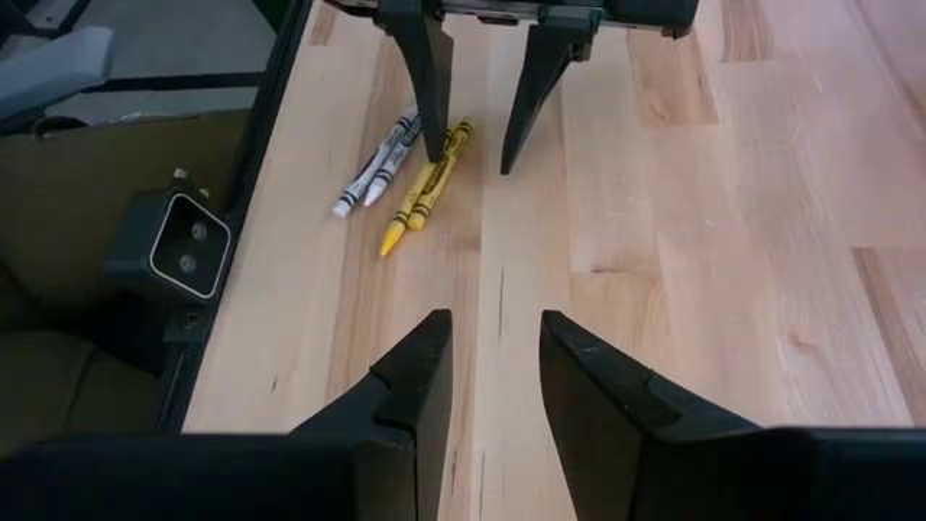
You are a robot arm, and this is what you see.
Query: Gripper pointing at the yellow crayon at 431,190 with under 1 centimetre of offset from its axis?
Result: No
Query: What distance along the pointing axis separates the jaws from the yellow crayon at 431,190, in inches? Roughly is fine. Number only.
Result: 6
